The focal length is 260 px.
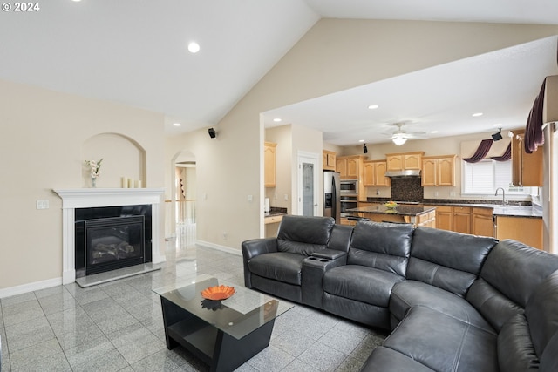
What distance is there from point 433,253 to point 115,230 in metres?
4.70

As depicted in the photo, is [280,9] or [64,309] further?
[280,9]

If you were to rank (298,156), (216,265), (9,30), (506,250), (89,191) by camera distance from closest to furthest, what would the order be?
(506,250) → (9,30) → (89,191) → (216,265) → (298,156)

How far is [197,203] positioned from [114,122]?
2676 mm

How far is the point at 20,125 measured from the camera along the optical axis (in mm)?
3564

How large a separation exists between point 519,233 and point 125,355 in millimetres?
5761

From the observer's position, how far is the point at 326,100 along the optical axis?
4.30m

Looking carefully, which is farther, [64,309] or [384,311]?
[64,309]

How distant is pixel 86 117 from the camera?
13.6ft

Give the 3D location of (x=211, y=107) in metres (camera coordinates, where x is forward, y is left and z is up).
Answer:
(5.30, 1.35, 1.57)

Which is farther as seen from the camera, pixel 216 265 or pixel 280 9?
pixel 216 265

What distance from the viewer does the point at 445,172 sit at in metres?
7.29

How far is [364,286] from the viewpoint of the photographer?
2.58 metres

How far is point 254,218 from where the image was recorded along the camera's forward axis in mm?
5219

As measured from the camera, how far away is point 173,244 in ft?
21.3

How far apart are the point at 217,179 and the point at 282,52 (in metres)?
2.98

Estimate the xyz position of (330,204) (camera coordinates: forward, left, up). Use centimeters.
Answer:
(698, -137, -48)

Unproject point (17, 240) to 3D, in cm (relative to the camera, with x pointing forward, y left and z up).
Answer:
(356, 353, -73)

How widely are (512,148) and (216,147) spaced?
6.11 metres

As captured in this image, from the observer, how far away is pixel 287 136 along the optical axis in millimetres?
5895

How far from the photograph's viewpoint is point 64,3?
9.49 ft

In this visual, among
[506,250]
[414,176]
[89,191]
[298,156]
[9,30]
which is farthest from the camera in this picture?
[414,176]

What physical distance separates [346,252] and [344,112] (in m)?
2.80
